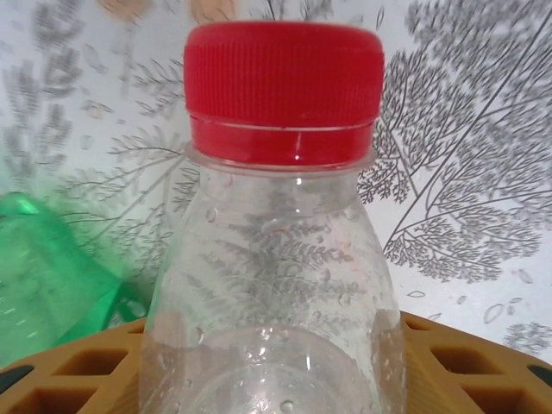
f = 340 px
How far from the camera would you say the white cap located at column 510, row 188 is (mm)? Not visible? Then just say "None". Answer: None
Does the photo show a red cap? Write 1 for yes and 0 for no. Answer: 1
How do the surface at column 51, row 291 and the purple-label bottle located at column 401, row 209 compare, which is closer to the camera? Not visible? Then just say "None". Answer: None
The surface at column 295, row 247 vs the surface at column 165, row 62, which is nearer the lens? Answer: The surface at column 295, row 247
